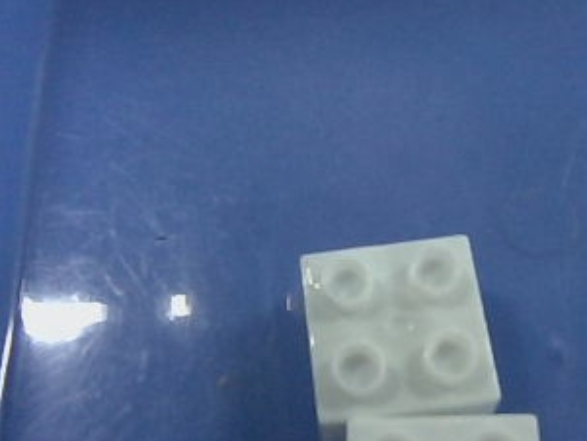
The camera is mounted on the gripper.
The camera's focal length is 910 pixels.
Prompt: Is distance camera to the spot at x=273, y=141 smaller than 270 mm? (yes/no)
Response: yes

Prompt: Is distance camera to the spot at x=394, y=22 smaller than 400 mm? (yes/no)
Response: yes

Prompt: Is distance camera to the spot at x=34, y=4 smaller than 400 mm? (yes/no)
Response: yes

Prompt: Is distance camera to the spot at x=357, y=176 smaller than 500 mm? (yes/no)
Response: yes

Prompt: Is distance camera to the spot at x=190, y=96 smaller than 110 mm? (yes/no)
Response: no

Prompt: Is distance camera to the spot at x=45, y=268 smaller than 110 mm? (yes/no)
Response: no

